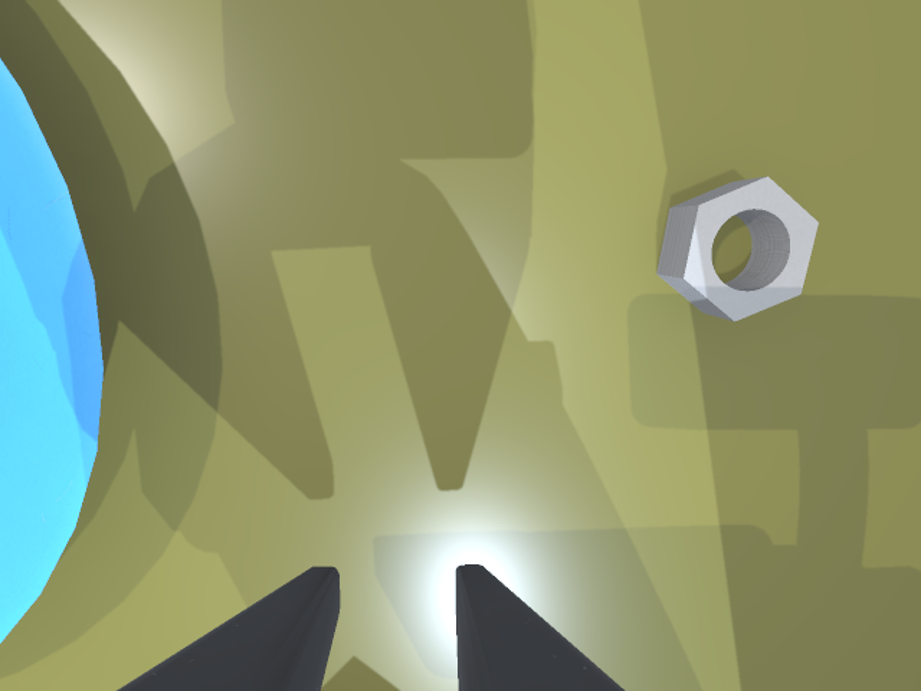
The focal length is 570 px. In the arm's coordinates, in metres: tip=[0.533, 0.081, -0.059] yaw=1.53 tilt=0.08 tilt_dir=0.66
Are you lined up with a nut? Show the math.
Nut: pixel (770, 251)
Where the gripper would land: (400, 536)
Error right in the picture: about 0.082 m
Error up in the picture: about 0.068 m
Picture right, in the arm's axes = (cos(yaw), sin(yaw)) = (cos(1.53), sin(1.53)) = (0.041, 0.999)
Picture up, in the arm's axes = (-sin(yaw), cos(yaw)) = (-0.999, 0.041)
Move = error right * picture right + error up * picture up = 0.082 * (0.041, 0.999) + 0.068 * (-0.999, 0.041) = (-0.065, 0.085) m
Target = tip + move = (0.533, 0.081) + (-0.065, 0.085) = (0.468, 0.166) m
Distance to move = sqrt((-0.065)^2 + 0.085^2) = 0.107 m
Lined up (within 0.02 m)? 0.107 >= 0.02, so no
